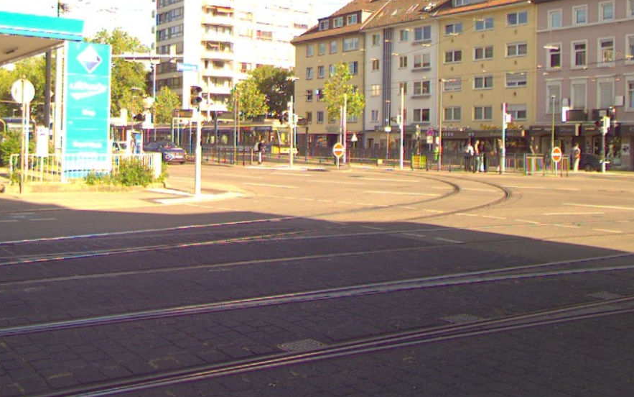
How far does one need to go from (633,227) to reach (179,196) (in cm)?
948

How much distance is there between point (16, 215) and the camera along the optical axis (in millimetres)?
11990

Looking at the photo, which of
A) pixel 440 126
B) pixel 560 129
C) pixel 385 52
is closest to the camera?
pixel 560 129

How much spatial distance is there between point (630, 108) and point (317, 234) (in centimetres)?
5730

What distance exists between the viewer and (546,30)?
66.1 m

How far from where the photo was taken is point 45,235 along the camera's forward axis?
9093 millimetres

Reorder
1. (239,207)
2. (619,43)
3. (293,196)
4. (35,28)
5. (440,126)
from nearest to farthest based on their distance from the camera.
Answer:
(239,207), (293,196), (35,28), (619,43), (440,126)

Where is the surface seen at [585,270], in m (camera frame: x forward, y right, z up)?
(8.40, 2.82, -0.71)

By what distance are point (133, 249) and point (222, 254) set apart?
1.09m

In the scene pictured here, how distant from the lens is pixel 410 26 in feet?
255

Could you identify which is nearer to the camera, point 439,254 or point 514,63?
point 439,254

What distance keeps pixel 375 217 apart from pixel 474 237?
7.47ft

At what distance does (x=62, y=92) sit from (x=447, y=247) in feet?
42.3

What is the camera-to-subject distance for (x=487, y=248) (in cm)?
962

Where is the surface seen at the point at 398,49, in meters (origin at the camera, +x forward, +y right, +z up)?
(78.91, 8.63, 15.58)

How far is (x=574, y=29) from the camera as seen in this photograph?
211ft

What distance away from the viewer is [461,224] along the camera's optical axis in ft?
40.1

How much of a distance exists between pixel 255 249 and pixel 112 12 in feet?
85.3

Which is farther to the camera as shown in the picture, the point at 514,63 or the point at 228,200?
the point at 514,63

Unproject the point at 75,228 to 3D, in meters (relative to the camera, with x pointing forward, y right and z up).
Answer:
(9.99, -3.53, -0.44)

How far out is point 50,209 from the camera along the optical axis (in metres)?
13.3

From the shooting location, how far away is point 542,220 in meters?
13.3
